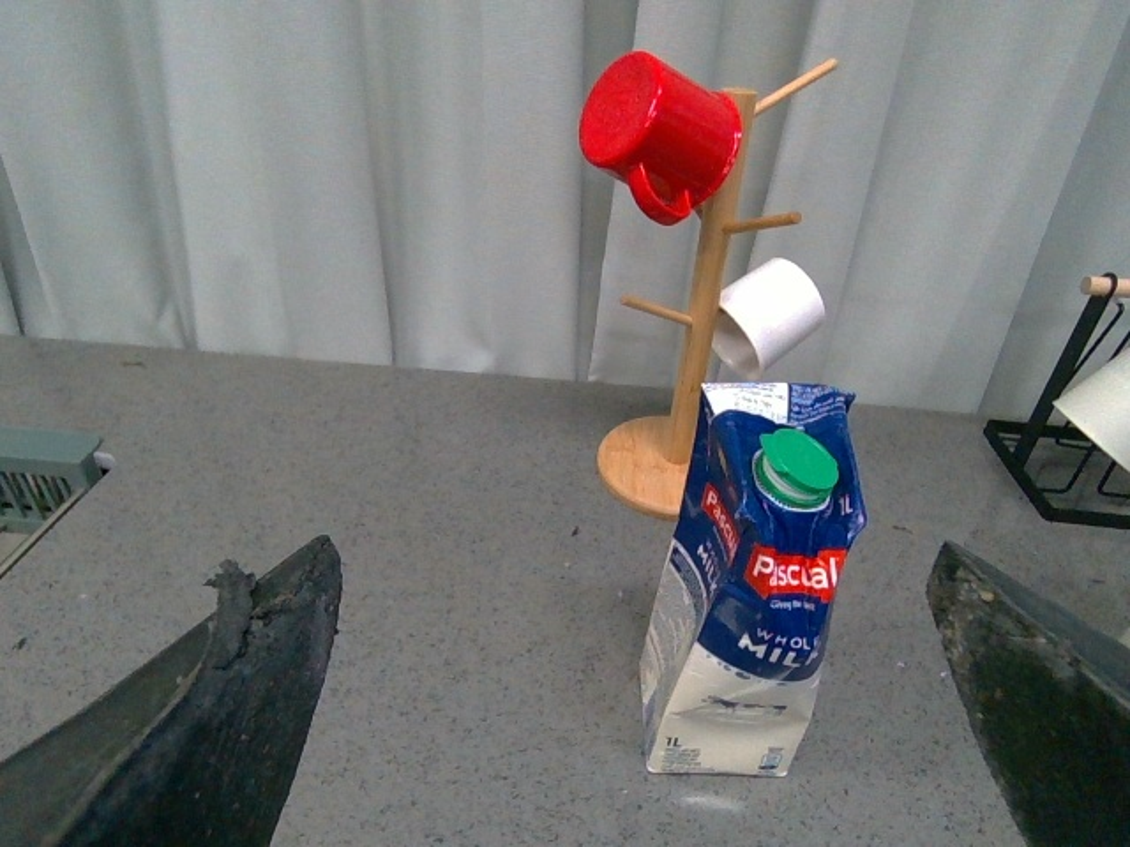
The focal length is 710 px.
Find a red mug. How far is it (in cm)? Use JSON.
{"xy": [664, 133], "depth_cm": 38.9}
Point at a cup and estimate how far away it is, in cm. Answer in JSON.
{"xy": [770, 309], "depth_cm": 50.5}
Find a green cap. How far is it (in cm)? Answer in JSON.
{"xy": [795, 466], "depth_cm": 26.9}
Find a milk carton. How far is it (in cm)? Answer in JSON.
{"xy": [770, 519], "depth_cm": 27.0}
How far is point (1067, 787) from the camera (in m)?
0.076
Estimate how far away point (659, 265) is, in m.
0.632
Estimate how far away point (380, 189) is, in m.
0.634
